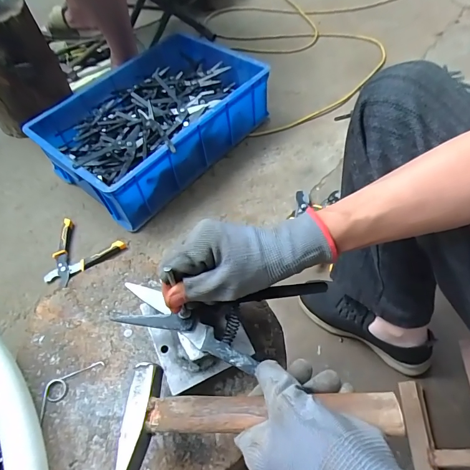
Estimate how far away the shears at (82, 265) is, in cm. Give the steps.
Opposite edges: (62, 225), (127, 247)
True size parallel to the image plane ≈ 15.2 cm
Size in the image = √((127 − 62)² + (247 − 225)²) = 69 px
Focal length ≈ 360 px
Distance from the camera = focal length × true size / size in the image = 360 × 15.2 / 69 = 79.3 cm
